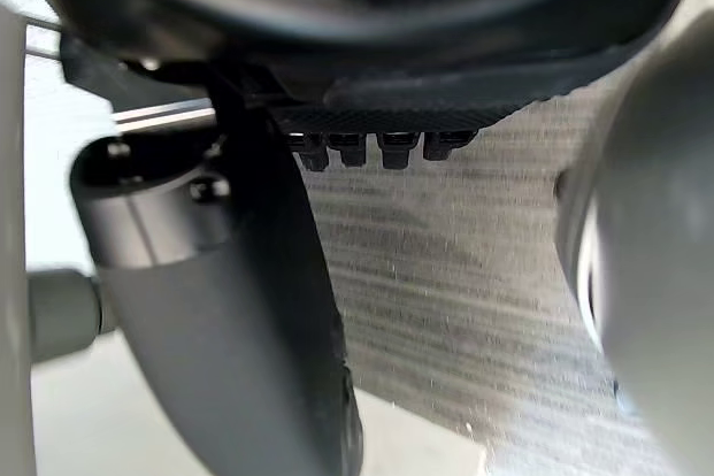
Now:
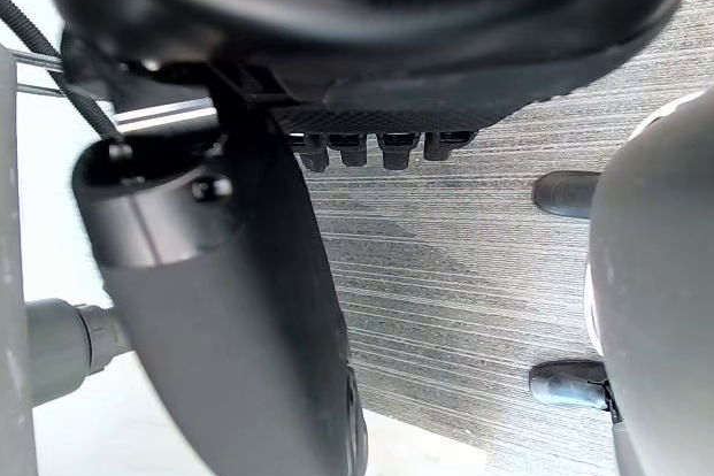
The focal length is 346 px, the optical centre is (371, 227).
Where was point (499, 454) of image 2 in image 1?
[500, 453]
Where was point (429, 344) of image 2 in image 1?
[436, 336]
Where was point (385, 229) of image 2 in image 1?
[400, 218]
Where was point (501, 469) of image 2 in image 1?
[501, 467]
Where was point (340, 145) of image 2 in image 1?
on the gripper
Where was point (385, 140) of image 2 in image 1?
on the gripper
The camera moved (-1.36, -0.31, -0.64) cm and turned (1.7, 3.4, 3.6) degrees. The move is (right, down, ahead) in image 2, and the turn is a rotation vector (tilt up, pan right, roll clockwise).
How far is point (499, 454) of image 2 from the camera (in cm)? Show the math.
In image 1: (500, 453)
Lens distortion: small
With the camera's turn undone = (500, 453) rotated by (-1.7, -3.4, -3.6) degrees = (493, 455)
Shift in x = 493 - 499 = -6 px, too small to triangulate
Depth by eye ≈ 62.2 cm
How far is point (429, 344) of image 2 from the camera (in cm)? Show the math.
In image 1: (436, 336)
Lens distortion: small
With the camera's turn undone = (436, 336) rotated by (-1.7, -3.4, -3.6) degrees = (422, 343)
Shift in x = 422 - 429 = -7 px, too small to triangulate
Depth by eye ≈ 67.5 cm
